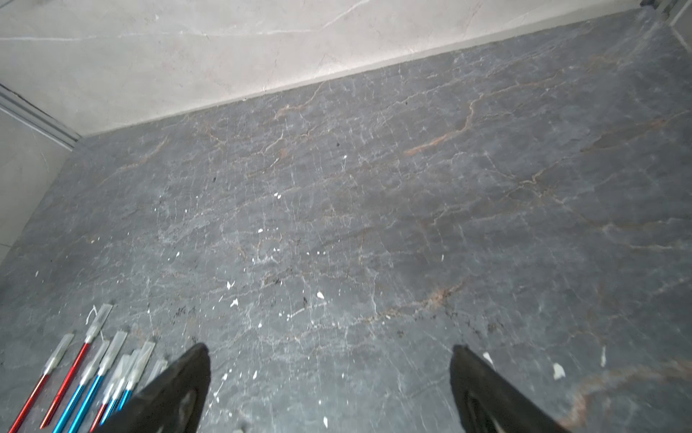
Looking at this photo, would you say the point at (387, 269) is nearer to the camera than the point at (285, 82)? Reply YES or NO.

YES

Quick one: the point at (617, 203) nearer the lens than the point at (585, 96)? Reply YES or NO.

YES

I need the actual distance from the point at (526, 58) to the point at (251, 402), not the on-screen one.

50.8 centimeters

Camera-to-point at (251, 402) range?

24.6 centimeters

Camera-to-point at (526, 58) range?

32.0 centimeters

